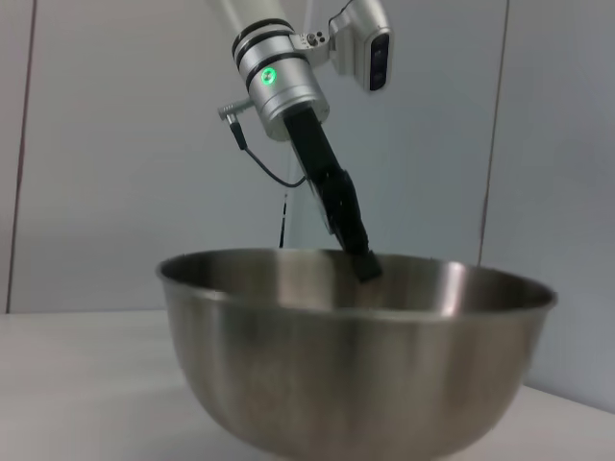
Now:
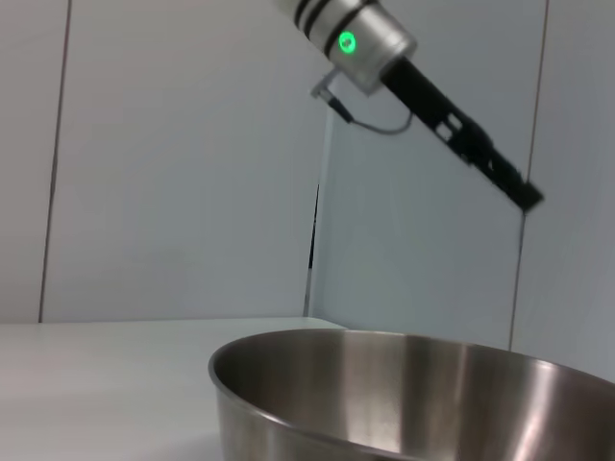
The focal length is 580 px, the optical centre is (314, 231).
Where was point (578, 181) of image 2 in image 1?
[536, 173]
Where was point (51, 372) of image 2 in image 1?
[21, 361]
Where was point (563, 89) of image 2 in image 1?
[523, 85]
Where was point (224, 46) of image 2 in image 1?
[193, 37]
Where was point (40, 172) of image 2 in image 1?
[7, 162]
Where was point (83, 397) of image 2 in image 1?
[54, 385]
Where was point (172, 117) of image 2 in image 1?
[141, 108]
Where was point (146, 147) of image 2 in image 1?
[115, 137]
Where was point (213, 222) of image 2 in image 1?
[183, 213]
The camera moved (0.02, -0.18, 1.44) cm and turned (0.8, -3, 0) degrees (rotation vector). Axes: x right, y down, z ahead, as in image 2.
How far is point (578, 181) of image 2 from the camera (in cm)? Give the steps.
Match in image 1: (536, 173)
Lens distortion: small
Without the rotation = (536, 173) rotated by (-0.8, 3, 0) degrees = (571, 180)
Shift in x = 571 - 578 = -7 px, too small to triangulate
Depth by eye ≈ 63.4 cm
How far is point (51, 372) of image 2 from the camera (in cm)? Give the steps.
Match in image 1: (21, 361)
Lens distortion: small
Without the rotation = (21, 361) rotated by (-0.8, 3, 0) degrees = (57, 366)
Shift in x = 57 - 51 = 6 px, too small to triangulate
Depth by eye ≈ 55.6 cm
